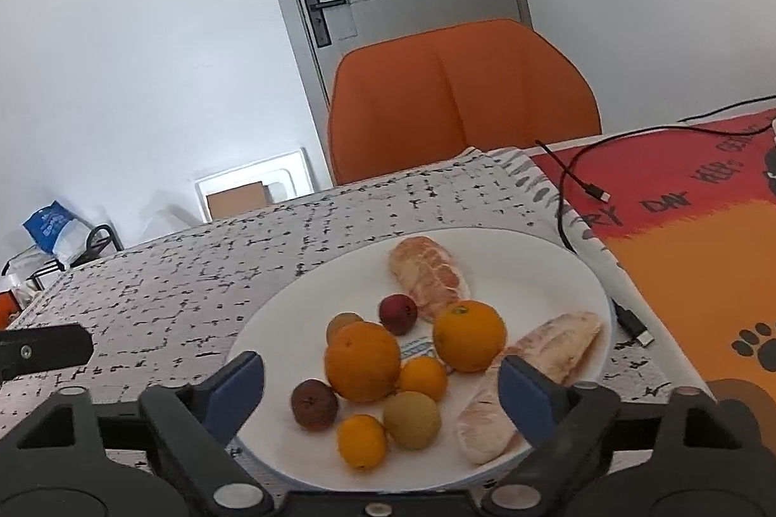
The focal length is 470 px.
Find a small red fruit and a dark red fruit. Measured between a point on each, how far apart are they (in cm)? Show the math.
Small red fruit: at (398, 313), depth ≈ 28.3 cm
Dark red fruit: at (312, 404), depth ≈ 22.5 cm
Offset across the image ≈ 5.9 cm
Depth offset = 28.3 − 22.5 = 5.8 cm
Total distance = √(offset across the image² + depth offset²) = √(5.9² + 5.8²) = 8.3 cm
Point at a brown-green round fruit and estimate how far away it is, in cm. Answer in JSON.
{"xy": [411, 419], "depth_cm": 19.9}
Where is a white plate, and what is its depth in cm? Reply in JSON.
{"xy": [545, 259], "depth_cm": 26.7}
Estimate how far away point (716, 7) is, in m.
0.613
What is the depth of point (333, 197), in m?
0.545
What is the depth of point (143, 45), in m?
1.557
